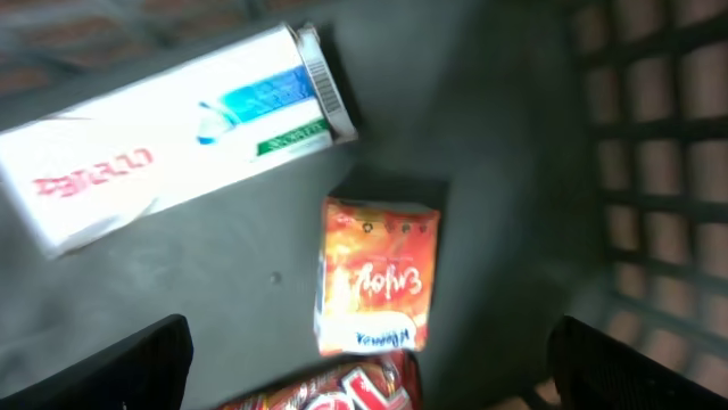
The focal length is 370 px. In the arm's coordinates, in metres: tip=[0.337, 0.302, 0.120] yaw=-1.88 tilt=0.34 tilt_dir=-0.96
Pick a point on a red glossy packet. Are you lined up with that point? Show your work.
Red glossy packet: at (330, 392)
Spot straight below the gripper: (329, 250)
Error right in the image ≈ 0.001 m
Error up in the image ≈ -0.082 m
Image right, in the arm's axes = (cos(yaw), sin(yaw)) = (cos(-1.88), sin(-1.88)) = (-0.304, -0.953)
Image up, in the arm's axes = (-sin(yaw), cos(yaw)) = (0.953, -0.304)
Move = error right * image right + error up * image up = 0.001 * (-0.304, -0.953) + (-0.082) * (0.953, -0.304) = (-0.078, 0.024) m
Target = tip + move = (0.337, 0.302) + (-0.078, 0.024) = (0.259, 0.326) m
Length of the move = sqrt((-0.078)^2 + 0.024^2) = 0.082 m
Lined up (within 0.02 m)? 0.082 >= 0.02, so no
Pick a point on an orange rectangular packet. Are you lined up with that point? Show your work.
Orange rectangular packet: at (378, 273)
Spot straight below the gripper: (329, 250)
Error right in the image ≈ 0.023 m
Error up in the image ≈ -0.012 m
Image right, in the arm's axes = (cos(yaw), sin(yaw)) = (cos(-1.88), sin(-1.88)) = (-0.304, -0.953)
Image up, in the arm's axes = (-sin(yaw), cos(yaw)) = (0.953, -0.304)
Move = error right * image right + error up * image up = 0.023 * (-0.304, -0.953) + (-0.012) * (0.953, -0.304) = (-0.018, -0.018) m
Target = tip + move = (0.337, 0.302) + (-0.018, -0.018) = (0.319, 0.284) m
Length of the move = sqrt((-0.018)^2 + (-0.018)^2) = 0.025 m
Lined up (within 0.02 m)? 0.025 >= 0.02, so no
